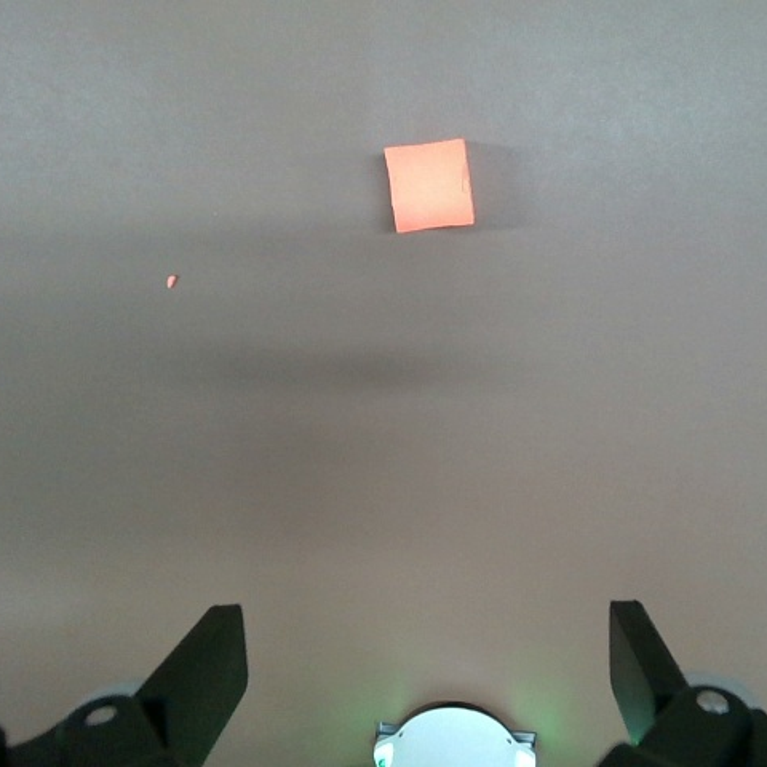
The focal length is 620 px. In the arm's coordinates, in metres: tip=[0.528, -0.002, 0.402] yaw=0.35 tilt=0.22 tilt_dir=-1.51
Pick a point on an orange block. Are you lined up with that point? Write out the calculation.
Orange block: pixel (430, 187)
Spot straight below the gripper: (481, 303)
Gap right in the image ≈ -0.036 m
Gap up in the image ≈ 0.100 m
Image right, in the arm's axes = (cos(yaw), sin(yaw)) = (cos(0.35), sin(0.35)) = (0.939, 0.343)
Image up, in the arm's axes = (-sin(yaw), cos(yaw)) = (-0.343, 0.939)
Move = gap right × image right + gap up × image up = -0.036 × (0.939, 0.343) + 0.100 × (-0.343, 0.939) = (-0.068, 0.082) m
Target = tip + move = (0.528, -0.002) + (-0.068, 0.082) = (0.460, 0.080) m
Length of the move = √((-0.068)² + 0.082²) = 0.107 m
Lined up (within 0.02 m)? 0.107 ≥ 0.02, so no
